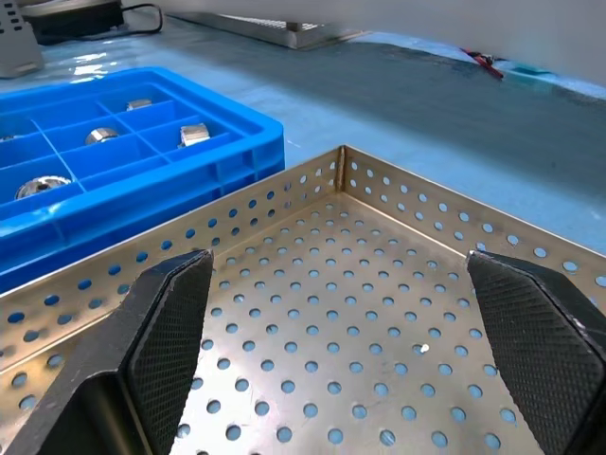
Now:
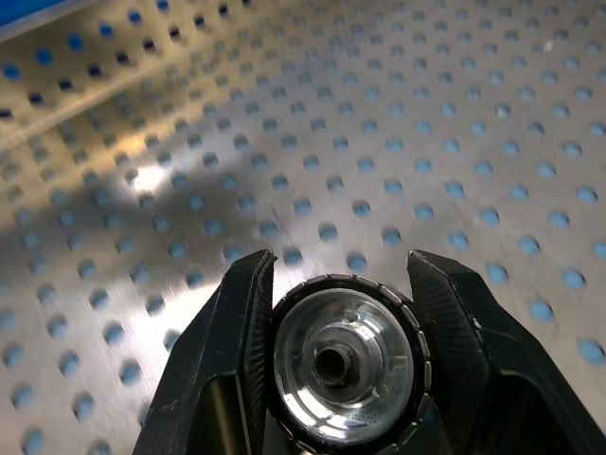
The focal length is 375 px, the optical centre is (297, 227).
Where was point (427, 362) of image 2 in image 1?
on the gripper
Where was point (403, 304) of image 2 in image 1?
on the gripper
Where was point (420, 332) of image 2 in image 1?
on the gripper
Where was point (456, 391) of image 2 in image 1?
on the gripper
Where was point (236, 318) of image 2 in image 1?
on the gripper
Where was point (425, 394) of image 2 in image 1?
on the gripper
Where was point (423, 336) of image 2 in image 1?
on the gripper
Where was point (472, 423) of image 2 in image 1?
on the gripper
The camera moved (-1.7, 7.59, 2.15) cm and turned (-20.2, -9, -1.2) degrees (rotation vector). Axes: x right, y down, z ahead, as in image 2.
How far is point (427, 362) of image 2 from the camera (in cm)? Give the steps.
In image 1: it moves with the camera, so can't triangulate
Estimated depth ≈ 7.9 cm
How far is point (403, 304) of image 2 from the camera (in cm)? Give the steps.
In image 1: it moves with the camera, so can't triangulate
Estimated depth ≈ 8.4 cm
